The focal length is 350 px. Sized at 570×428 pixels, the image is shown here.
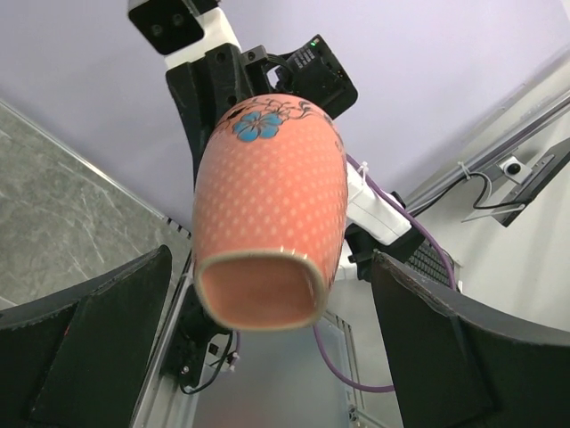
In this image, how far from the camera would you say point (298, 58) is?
1.016 feet

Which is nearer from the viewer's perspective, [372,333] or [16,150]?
[16,150]

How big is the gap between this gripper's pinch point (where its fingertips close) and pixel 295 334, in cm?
78.2

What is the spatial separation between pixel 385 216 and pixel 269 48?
40.7 cm

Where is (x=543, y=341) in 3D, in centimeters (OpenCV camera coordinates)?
(4.3, 2.1, 5.7)

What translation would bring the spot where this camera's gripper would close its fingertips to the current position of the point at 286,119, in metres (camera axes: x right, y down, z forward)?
(0.007, -0.063, 0.014)

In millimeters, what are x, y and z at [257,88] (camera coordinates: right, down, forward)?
(-20, -96, 262)

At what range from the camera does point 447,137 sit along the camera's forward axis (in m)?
0.78

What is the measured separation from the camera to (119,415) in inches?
4.16

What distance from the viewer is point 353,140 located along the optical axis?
2.536ft

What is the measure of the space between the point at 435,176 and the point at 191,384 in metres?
0.67

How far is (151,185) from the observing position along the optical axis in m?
0.80

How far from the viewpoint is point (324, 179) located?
146 millimetres

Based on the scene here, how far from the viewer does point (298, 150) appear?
14.8cm

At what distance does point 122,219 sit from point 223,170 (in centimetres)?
62.1

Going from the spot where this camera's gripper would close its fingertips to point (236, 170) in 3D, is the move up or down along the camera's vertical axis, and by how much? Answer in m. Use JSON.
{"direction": "up", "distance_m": 0.036}

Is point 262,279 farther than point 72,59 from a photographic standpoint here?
No

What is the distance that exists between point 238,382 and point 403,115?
639 mm

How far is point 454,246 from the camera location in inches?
39.22

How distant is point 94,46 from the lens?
2.131ft

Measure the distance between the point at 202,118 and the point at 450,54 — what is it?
652 millimetres

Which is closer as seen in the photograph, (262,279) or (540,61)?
(262,279)

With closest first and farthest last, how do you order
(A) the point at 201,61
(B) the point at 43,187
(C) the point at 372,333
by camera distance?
1. (A) the point at 201,61
2. (B) the point at 43,187
3. (C) the point at 372,333

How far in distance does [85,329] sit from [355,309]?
1097 millimetres

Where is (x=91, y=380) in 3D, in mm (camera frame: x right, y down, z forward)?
(-50, 43, 90)

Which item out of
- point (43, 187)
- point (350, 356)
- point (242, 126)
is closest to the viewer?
point (242, 126)

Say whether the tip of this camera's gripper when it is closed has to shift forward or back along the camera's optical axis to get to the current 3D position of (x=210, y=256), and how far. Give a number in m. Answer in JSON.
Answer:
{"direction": "back", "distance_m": 0.025}
